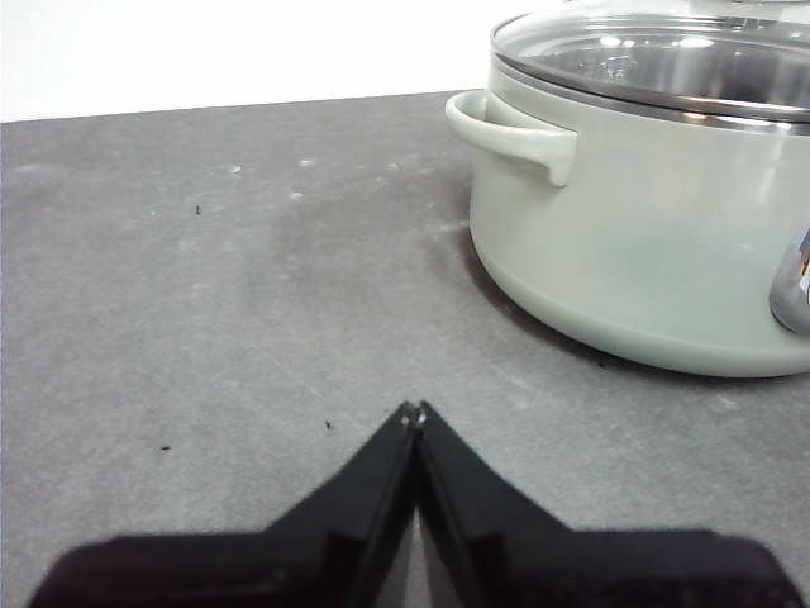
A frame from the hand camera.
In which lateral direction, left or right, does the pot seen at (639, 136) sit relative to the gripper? right
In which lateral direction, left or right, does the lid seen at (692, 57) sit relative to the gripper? right
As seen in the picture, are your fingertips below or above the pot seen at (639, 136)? below
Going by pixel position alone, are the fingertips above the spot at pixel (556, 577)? yes
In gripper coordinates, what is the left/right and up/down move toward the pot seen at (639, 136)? right: 8.9 centimetres, then up: 5.4 centimetres
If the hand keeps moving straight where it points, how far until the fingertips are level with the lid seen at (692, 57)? 30.1 centimetres
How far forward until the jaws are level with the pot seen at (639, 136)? 12.2 centimetres
